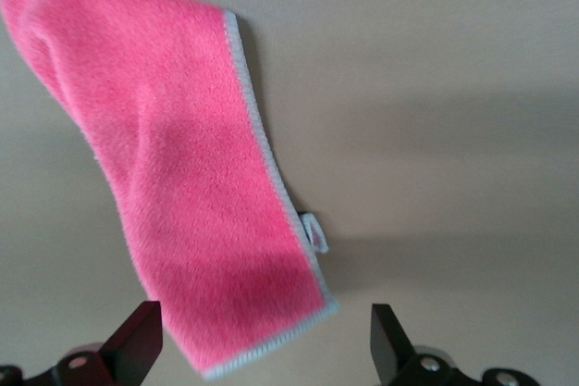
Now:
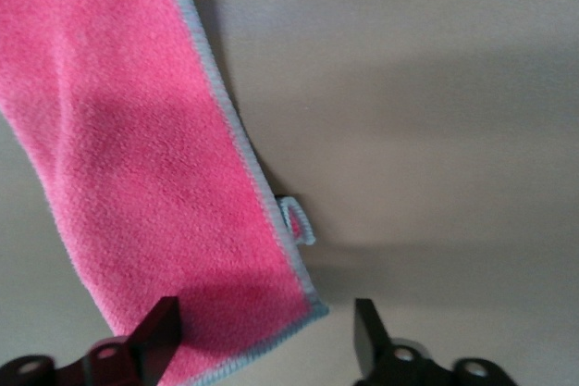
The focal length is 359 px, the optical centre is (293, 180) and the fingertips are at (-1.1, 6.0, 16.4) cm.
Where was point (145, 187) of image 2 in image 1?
[198, 204]
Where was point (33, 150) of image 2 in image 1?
[113, 171]
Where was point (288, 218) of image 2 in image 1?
[309, 231]
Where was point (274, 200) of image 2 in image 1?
[297, 217]
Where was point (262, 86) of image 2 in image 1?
[292, 126]
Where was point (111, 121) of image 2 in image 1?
[176, 151]
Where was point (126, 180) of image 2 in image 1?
[183, 198]
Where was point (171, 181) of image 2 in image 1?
[218, 200]
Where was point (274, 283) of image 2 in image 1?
[298, 282]
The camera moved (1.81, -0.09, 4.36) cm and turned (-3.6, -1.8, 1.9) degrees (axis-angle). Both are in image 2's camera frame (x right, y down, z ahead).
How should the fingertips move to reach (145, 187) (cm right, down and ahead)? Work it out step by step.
In image 1: (198, 204)
Lens distortion: small
With the camera's turn undone = (198, 204) rotated by (3.6, 1.8, -1.9) degrees = (211, 184)
Disparity in x = 211 - 145 = 66 px
Pixels from centre = 211 - 293 = -82 px
Depth = (focal length * move right - pixels from centre * move ahead) / disparity = (359 * 1.81 - (-82) * 4.36) / 66 = (649.79 - (-357.52)) / 66 = 1007.31 / 66 = 15.3 cm
Right of the camera = (x - centre x) * depth / focal length = (145 - 293) * 15.3 / 359 = -6.3 cm
Down from the camera = (y - centre y) * depth / focal length = (187 - 180) * 15.3 / 359 = 0.3 cm
Offset = (right, down, depth) - fingertips = (-6.3, 0.3, 15.3) - (-1.1, 6.0, 16.4) = (-5.2, -5.7, -1.1) cm
Between the fingers? no
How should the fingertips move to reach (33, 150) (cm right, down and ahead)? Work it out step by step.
In image 1: (113, 171)
Lens distortion: small
With the camera's turn undone = (113, 171) rotated by (3.6, 1.8, -1.9) degrees = (126, 154)
Disparity in x = 126 - 33 = 93 px
Pixels from centre = 126 - 293 = -167 px
Depth = (focal length * move right - pixels from centre * move ahead) / disparity = (359 * 1.81 - (-167) * 4.36) / 93 = (649.79 - (-728.12)) / 93 = 1377.91 / 93 = 14.8 cm
Right of the camera: about -10.9 cm
Down from the camera: about -1.2 cm
Offset = (right, down, depth) - fingertips = (-10.9, -1.2, 14.8) - (-1.1, 6.0, 16.4) = (-9.8, -7.2, -1.6) cm
Between the fingers? no
